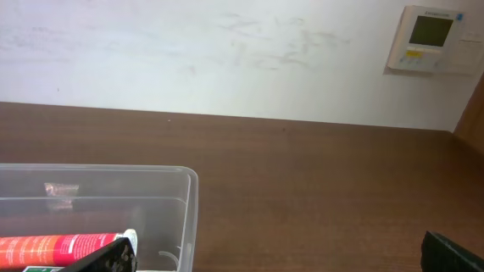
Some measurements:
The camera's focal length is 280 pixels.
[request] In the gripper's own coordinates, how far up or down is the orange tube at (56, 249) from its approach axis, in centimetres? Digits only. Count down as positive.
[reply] 11.2
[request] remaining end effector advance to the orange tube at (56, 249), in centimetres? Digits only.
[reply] 11.4
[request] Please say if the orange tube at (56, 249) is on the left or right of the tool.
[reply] left
